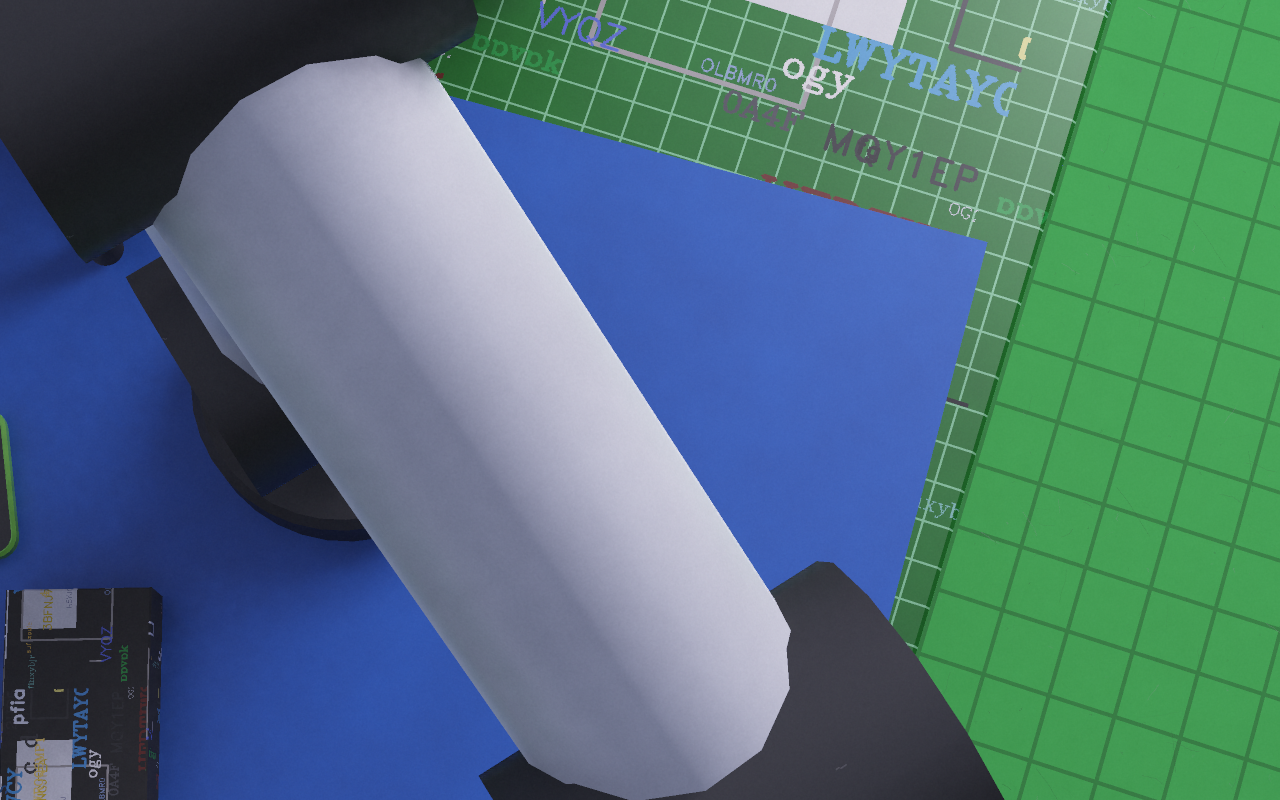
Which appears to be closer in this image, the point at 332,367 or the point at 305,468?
the point at 332,367

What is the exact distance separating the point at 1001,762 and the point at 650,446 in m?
1.281

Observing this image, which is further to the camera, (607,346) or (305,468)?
(305,468)

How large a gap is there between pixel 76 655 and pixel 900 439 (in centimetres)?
37.3

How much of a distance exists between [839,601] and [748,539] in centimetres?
45.1

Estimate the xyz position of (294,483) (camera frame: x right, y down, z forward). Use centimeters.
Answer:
(-14.9, 3.6, 107.2)

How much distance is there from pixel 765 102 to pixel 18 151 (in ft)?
2.088

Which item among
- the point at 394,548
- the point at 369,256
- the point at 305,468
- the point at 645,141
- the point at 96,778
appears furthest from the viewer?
the point at 645,141

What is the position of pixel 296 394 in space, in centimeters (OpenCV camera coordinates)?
(-8.4, -0.1, 60.4)

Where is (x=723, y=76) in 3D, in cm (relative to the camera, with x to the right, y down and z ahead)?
(3.9, -15.0, 115.4)

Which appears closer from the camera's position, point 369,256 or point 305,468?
point 369,256

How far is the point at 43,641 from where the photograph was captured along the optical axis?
106.1 centimetres

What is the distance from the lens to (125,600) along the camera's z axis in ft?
3.497

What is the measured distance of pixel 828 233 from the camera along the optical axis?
1.136 metres

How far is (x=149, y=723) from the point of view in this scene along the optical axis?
105.7 cm

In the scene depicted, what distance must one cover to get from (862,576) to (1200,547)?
855 mm

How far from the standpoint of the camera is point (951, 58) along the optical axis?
3.797 ft

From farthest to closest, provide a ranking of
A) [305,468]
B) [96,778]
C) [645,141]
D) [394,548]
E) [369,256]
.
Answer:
1. [645,141]
2. [96,778]
3. [305,468]
4. [394,548]
5. [369,256]

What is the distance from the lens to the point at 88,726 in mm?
1053

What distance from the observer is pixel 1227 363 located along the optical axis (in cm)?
192.3

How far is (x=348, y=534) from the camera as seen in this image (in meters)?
1.080

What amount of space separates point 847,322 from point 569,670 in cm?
53.1

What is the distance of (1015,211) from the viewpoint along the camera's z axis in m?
1.141
